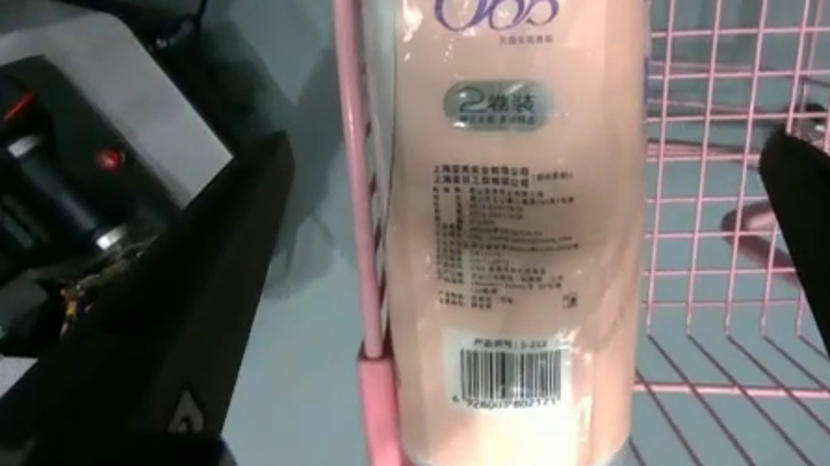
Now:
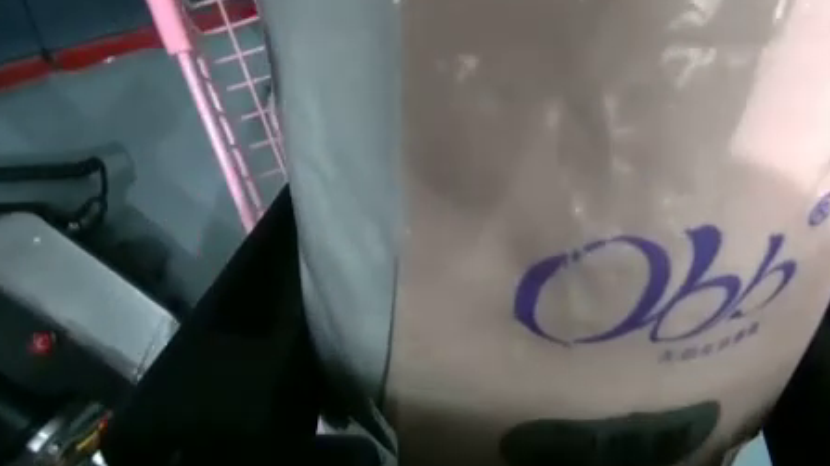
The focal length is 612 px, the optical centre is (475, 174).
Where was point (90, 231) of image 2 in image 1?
[177, 51]
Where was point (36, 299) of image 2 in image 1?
[111, 112]
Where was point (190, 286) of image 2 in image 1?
[274, 125]
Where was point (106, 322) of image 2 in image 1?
[177, 156]
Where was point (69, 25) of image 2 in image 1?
out of view
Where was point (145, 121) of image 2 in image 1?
out of view
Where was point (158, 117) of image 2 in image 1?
out of view
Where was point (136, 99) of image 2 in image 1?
out of view
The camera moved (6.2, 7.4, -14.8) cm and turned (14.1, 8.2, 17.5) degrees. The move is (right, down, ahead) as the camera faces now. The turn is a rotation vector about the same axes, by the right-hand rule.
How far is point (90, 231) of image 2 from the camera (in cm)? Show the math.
Same point in image 1: (177, 51)
Lens distortion: small
Corrected for the turn = (177, 51) rotated by (-14.1, -8.2, -17.5) degrees = (59, 315)
Shift in y = 315 - 231 = 84 px
Pixels from centre = 315 - 174 = 141 px
Depth = (focal length * move down - pixels from centre * move ahead) / shift = (612 * 7.4 - 141 * (-14.8)) / 84 = (4528.8 - (-2086.8)) / 84 = 6615.6 / 84 = 78.8 cm
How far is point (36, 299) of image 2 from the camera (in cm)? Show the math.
Same point in image 1: (111, 112)
Lens distortion: small
Corrected for the turn = (111, 112) rotated by (-14.1, -8.2, -17.5) degrees = (-10, 406)
Shift in y = 406 - 299 = 107 px
Pixels from centre = 406 - 174 = 232 px
Depth = (focal length * move down - pixels from centre * move ahead) / shift = (612 * 7.4 - 232 * (-14.8)) / 107 = (4528.8 - (-3433.6)) / 107 = 7962.4 / 107 = 74.4 cm
